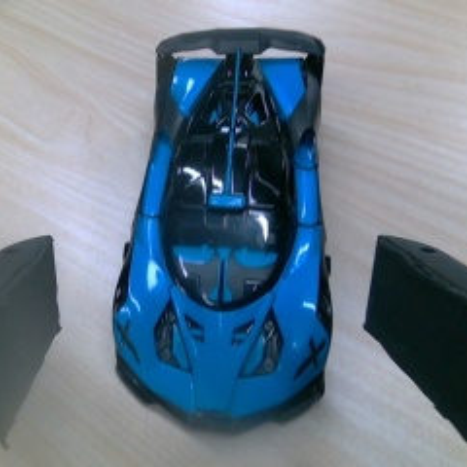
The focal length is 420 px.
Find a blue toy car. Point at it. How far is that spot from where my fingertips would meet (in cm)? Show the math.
Where the fingertips would meet: pixel (209, 257), depth ≈ 11.2 cm
Blue toy car: pixel (224, 300), depth ≈ 13.0 cm
Forward = object depth - fingertip depth = 13.0 - 11.2 = 1.8 cm
Right of the fingertips ≈ 0.6 cm
Down from the fingertips ≈ 1.4 cm
Distance = √(forward² + right² + down²) = √(1.8² + 0.6² + 1.4²) = 2.4 cm
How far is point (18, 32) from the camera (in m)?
0.249
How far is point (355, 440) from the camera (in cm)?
12.9
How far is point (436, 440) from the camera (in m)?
0.126
